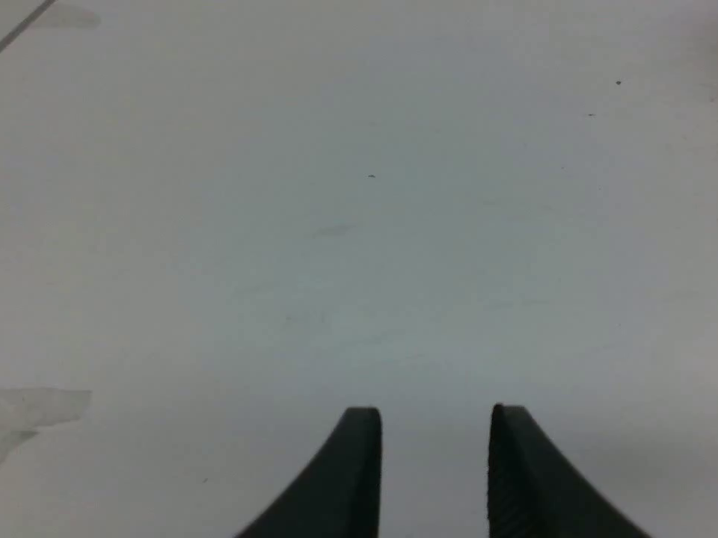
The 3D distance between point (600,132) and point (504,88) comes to 0.074 m.
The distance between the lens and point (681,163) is 0.367 m.
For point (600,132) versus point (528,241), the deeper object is point (600,132).
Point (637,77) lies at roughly 0.440 m from the camera.
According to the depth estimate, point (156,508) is 0.233 m from the camera.
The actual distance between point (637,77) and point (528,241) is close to 0.192 m.
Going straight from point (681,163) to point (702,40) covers 0.166 m.
